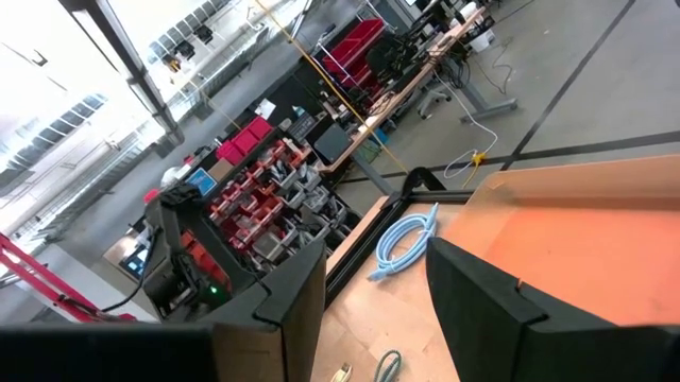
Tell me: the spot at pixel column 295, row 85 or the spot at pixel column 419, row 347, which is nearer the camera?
the spot at pixel column 419, row 347
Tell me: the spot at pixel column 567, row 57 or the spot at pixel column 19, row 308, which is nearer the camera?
the spot at pixel column 567, row 57
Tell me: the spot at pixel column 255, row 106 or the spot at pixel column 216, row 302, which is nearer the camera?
the spot at pixel column 216, row 302
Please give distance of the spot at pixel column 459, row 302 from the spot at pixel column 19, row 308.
5.83 m
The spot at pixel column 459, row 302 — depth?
0.08 m
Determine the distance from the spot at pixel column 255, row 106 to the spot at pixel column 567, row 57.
3.69 m
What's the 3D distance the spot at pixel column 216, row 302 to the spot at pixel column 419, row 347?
0.31 m
